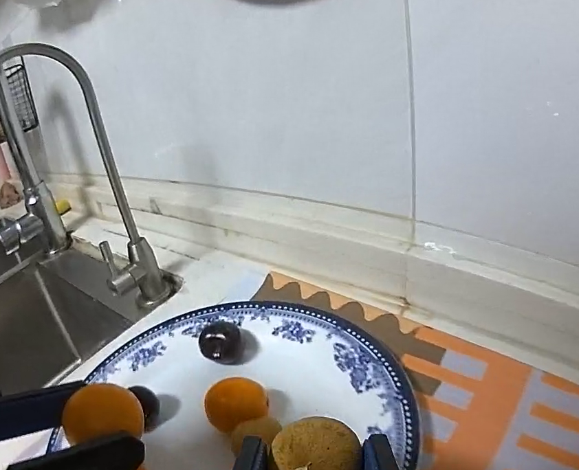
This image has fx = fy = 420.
Prompt: the camera and the patterned mat at pixel (x=549, y=430) less than 0.1 metres apart?
(A) Yes (B) No
Response: (B)

Prompt: Quick one: pixel (x=159, y=75) nearer the lens than pixel (x=306, y=40)?
(A) Yes (B) No
Response: (B)

Prompt: In this picture, how far from the camera is pixel (x=402, y=466)?
(A) 0.17 metres (B) 0.34 metres
Response: (A)

Prompt: Calculate the distance from the brown round fruit at pixel (x=315, y=465) to the patterned mat at pixel (x=549, y=430).
(A) 0.16 metres (B) 0.08 metres
Response: (A)

